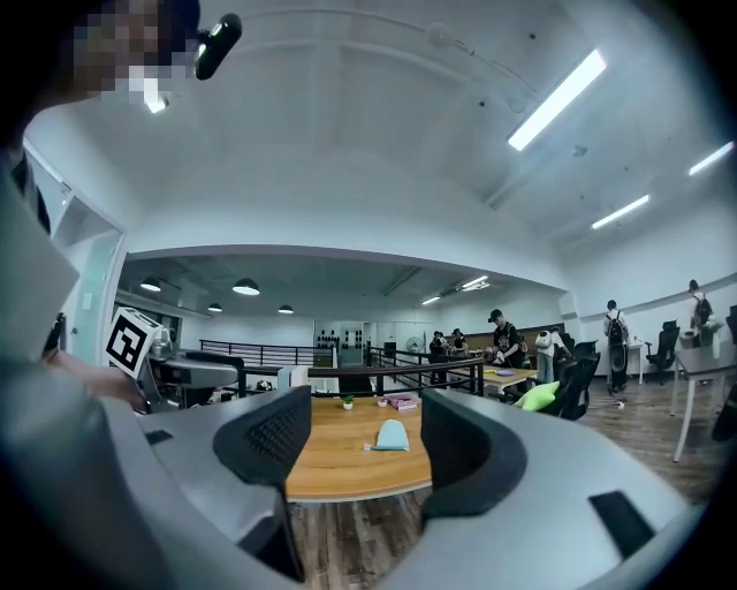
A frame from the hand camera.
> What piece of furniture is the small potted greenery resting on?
On the wooden table.
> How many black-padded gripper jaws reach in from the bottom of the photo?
There are two black-padded gripper jaws.
> The surface at column 526, row 248 — depth (m)?
2.51
> Does the surface at column 403, row 198 lie beyond 1.3 m of the camera?
Yes
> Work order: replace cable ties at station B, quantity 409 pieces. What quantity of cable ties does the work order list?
409 pieces
> How much deeper does the surface at column 521, row 364 sit in the image than the spot located at column 392, row 437 (m)?
1.37
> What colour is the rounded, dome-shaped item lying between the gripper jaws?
It is light blue.
